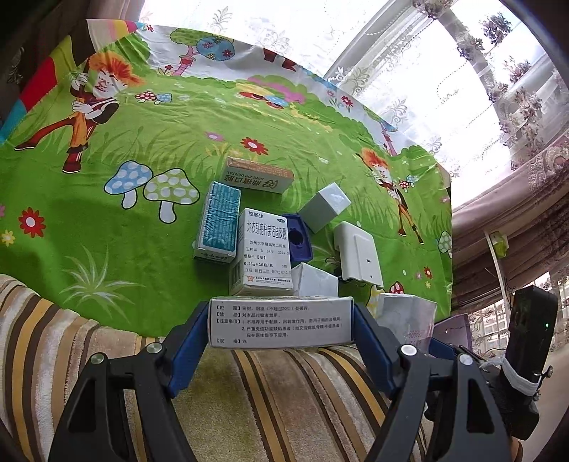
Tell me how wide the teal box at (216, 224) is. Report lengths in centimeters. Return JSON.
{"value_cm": 3.1}
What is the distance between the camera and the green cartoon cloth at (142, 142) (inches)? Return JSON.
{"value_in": 7.9}
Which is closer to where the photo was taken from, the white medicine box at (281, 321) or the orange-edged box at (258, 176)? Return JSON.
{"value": "white medicine box"}
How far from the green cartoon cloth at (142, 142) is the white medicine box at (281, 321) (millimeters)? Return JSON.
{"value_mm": 249}
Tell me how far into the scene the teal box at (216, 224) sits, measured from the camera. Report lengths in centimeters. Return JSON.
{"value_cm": 17.2}
